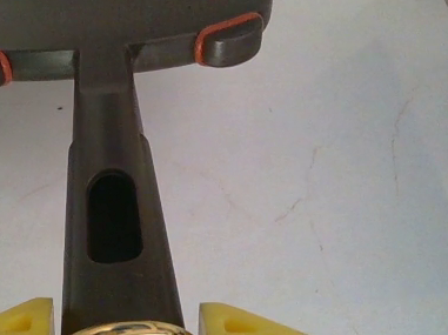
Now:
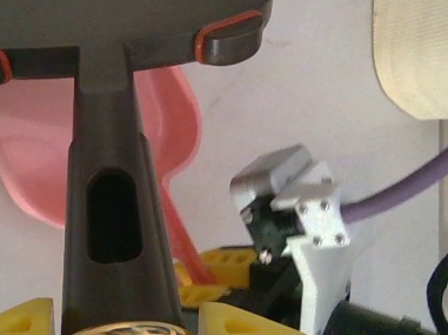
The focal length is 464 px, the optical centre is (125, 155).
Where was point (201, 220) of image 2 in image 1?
[199, 101]
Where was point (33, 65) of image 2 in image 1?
moved
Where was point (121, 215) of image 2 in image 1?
on the gripper
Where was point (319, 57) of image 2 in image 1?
out of view
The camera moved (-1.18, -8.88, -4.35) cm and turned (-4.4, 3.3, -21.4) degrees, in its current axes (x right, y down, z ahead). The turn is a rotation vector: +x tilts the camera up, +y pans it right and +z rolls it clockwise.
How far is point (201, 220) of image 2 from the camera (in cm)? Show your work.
In image 1: (199, 101)
Lens distortion: small
With the camera's turn undone = (199, 101) rotated by (4.4, -3.3, 21.4) degrees = (194, 92)
Shift in y = 92 - 220 = -128 px
Pixels from centre = 92 - 155 = -63 px
Depth = (focal length * move down - pixels from centre * move ahead) / shift = (464 * (-8.88) - (-63) * (-4.35)) / (-128) = (-4120.32 - 274.05) / (-128) = -4394.37 / (-128) = 34.3 cm
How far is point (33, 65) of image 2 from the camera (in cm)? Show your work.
In image 1: it moved, so can't triangulate
Estimated depth ~ 16.8 cm
